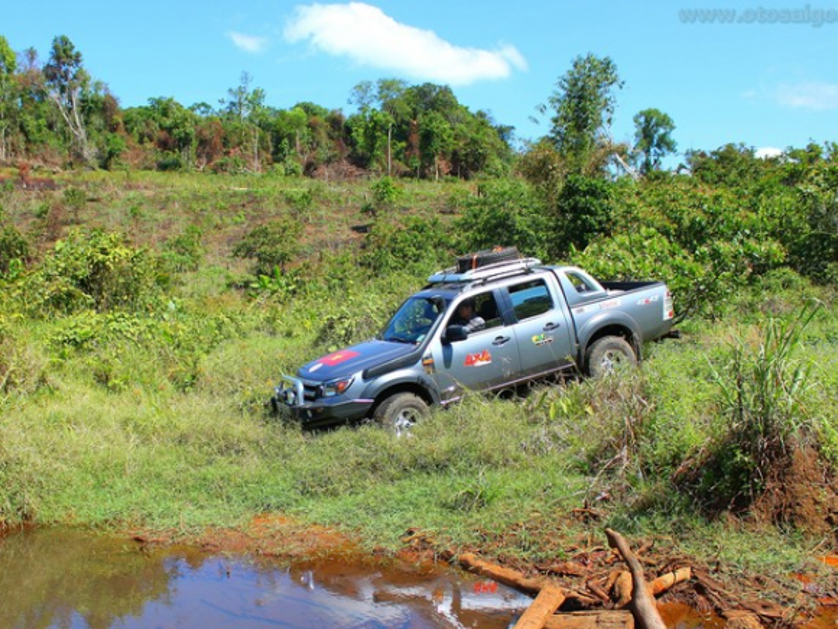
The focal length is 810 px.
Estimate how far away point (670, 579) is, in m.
5.46
